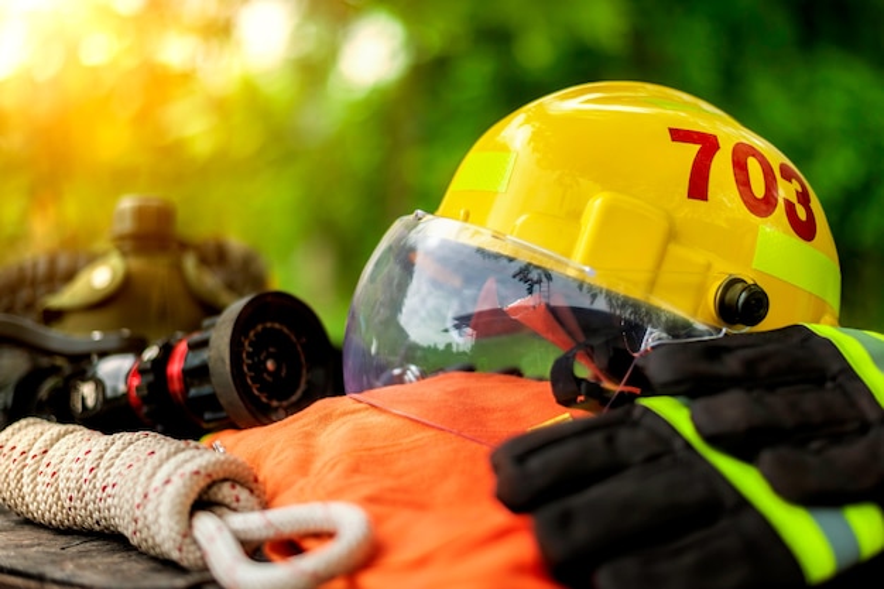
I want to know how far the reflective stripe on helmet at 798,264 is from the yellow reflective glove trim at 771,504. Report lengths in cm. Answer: 22.9 cm.
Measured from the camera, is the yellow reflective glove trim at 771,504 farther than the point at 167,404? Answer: No.
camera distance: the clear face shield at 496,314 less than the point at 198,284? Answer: Yes.
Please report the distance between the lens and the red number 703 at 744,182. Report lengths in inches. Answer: 31.9 in.
